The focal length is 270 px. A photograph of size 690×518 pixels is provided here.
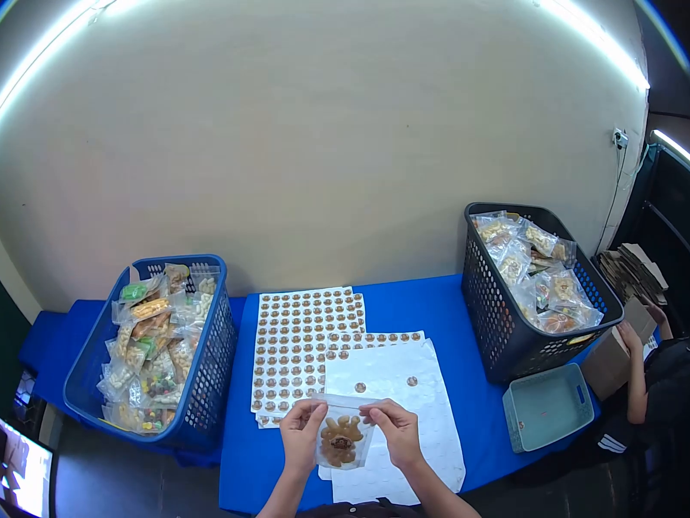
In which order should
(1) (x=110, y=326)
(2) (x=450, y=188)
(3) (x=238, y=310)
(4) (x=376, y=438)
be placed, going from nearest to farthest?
(4) (x=376, y=438)
(1) (x=110, y=326)
(2) (x=450, y=188)
(3) (x=238, y=310)

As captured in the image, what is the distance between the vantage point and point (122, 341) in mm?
524

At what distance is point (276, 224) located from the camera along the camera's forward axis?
85.3 centimetres

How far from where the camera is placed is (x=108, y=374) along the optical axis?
1.546 feet

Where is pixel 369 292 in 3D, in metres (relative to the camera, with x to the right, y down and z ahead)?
(0.094, 0.128, 1.015)

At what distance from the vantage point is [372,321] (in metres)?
0.901

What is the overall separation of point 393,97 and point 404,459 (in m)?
0.838

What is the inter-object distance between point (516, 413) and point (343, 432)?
55.9cm

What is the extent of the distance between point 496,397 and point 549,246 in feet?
1.711

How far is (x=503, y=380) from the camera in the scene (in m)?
0.641

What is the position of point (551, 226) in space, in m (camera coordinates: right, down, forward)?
(0.823, -0.130, 0.803)

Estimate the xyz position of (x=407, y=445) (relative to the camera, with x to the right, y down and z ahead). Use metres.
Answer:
(0.089, 0.250, 0.284)

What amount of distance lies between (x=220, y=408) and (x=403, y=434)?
0.533m

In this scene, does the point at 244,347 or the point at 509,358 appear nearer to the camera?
the point at 509,358

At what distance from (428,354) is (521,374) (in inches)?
12.46

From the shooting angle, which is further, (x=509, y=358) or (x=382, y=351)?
(x=382, y=351)

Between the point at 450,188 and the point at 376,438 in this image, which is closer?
the point at 376,438

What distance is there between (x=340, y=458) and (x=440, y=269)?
0.828 metres

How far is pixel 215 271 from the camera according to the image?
723 mm

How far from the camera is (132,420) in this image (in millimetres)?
398

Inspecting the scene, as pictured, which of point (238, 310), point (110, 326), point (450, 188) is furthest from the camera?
point (238, 310)

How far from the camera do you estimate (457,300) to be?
0.964 meters

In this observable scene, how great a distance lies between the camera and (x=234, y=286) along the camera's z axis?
994 mm
